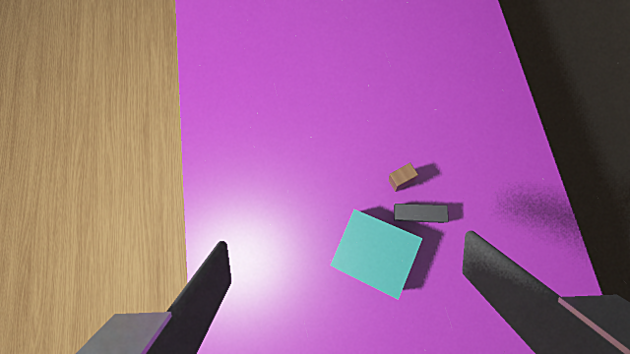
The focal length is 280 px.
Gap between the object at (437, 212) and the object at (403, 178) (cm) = 1.9
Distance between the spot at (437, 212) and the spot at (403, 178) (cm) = 5.7
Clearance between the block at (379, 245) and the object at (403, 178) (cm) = 4.5
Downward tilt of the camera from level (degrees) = 73
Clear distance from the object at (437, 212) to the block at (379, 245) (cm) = 0.8
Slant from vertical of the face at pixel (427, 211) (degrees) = 90
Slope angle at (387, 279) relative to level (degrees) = 0
